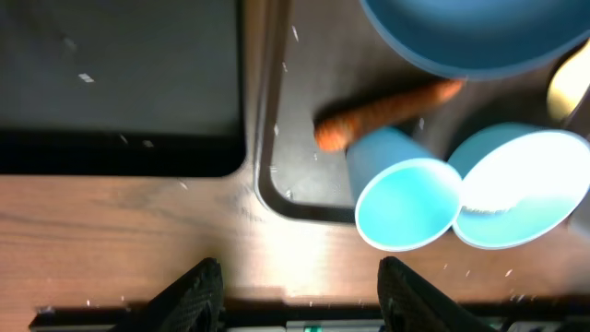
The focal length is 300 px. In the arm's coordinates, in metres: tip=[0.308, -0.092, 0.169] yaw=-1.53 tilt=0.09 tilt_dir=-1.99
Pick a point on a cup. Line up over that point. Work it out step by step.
Cup: at (404, 183)
Spot straight below the gripper: (279, 105)
Error right in the picture: about 0.104 m
Error up in the picture: about -0.057 m
Picture right, in the arm's axes = (cos(yaw), sin(yaw)) = (cos(-1.53), sin(-1.53)) = (0.041, -0.999)
Picture up, in the arm's axes = (-sin(yaw), cos(yaw)) = (0.999, 0.041)
Move = error right * picture right + error up * picture up = 0.104 * (0.041, -0.999) + (-0.057) * (0.999, 0.041) = (-0.053, -0.106) m
Goal = tip + move = (0.308, -0.092) + (-0.053, -0.106) = (0.255, -0.198) m
Distance to move = sqrt((-0.053)^2 + (-0.106)^2) = 0.119 m
Already lined up (within 0.02 m)? 0.119 >= 0.02, so no
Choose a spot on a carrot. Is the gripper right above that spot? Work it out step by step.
Carrot: at (341, 129)
Spot straight below the gripper: (279, 105)
Error right in the picture: about 0.050 m
Error up in the picture: about -0.013 m
Picture right, in the arm's axes = (cos(yaw), sin(yaw)) = (cos(-1.53), sin(-1.53)) = (0.041, -0.999)
Picture up, in the arm's axes = (-sin(yaw), cos(yaw)) = (0.999, 0.041)
Move = error right * picture right + error up * picture up = 0.050 * (0.041, -0.999) + (-0.013) * (0.999, 0.041) = (-0.011, -0.050) m
Goal = tip + move = (0.308, -0.092) + (-0.011, -0.050) = (0.297, -0.142) m
Distance to move = sqrt((-0.011)^2 + (-0.050)^2) = 0.051 m
Lined up (within 0.02 m)? 0.051 >= 0.02, so no
